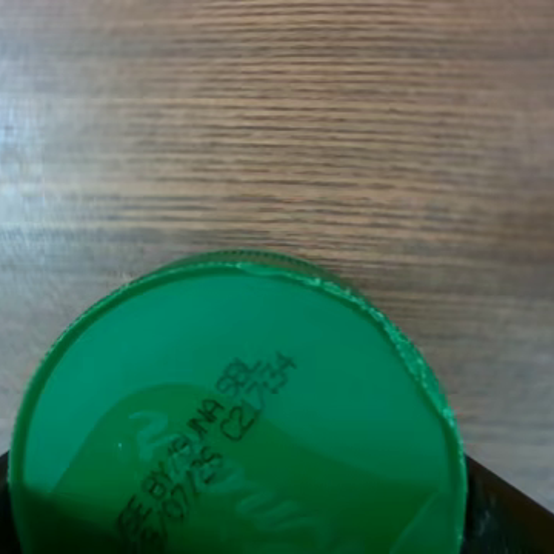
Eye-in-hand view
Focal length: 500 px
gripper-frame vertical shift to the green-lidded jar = 1.0 inches up.
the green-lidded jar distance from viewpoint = 2.5 inches.
